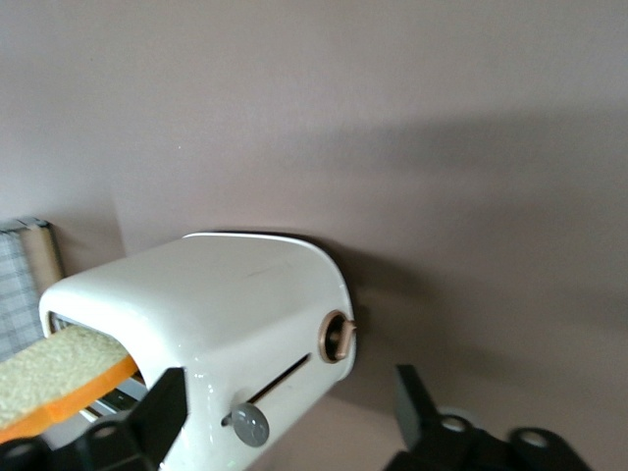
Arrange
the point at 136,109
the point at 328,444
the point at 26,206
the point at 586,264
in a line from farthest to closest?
the point at 26,206 > the point at 136,109 > the point at 328,444 > the point at 586,264

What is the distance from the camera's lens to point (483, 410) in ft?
0.91

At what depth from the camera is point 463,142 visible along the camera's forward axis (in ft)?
0.78

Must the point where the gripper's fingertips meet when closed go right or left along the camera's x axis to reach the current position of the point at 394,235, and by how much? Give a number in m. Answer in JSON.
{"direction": "right", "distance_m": 0.067}

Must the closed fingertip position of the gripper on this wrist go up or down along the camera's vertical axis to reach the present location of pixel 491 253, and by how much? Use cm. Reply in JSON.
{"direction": "up", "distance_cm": 4.2}

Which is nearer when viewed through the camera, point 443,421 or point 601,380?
point 443,421

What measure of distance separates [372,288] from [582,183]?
0.524 feet

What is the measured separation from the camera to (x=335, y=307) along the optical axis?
0.29 meters

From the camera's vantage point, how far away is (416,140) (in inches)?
10.02

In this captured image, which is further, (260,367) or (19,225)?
(19,225)

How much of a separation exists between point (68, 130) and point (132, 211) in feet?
0.58

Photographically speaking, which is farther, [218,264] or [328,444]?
[328,444]

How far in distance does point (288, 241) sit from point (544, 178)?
7.48 inches

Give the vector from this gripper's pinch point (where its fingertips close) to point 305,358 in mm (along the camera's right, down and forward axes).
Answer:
(1, 32, 109)

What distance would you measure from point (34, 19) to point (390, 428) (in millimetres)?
672

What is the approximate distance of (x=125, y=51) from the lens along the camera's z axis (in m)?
0.42

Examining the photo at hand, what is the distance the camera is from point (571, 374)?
23.5 cm

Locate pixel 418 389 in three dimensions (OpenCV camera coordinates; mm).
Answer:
(32, 49, 121)

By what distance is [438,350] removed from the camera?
0.29m

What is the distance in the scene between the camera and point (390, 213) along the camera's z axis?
28.0 cm

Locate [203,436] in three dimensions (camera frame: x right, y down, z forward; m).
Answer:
(-0.063, 0.109, 0.205)

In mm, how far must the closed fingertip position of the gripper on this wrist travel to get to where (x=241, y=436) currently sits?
79

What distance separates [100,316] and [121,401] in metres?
0.09

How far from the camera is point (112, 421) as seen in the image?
0.10 metres

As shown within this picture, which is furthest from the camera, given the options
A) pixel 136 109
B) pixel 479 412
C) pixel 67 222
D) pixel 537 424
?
pixel 67 222

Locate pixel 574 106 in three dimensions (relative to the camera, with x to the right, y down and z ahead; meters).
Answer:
(0.137, -0.070, 0.200)

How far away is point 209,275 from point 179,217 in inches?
7.91
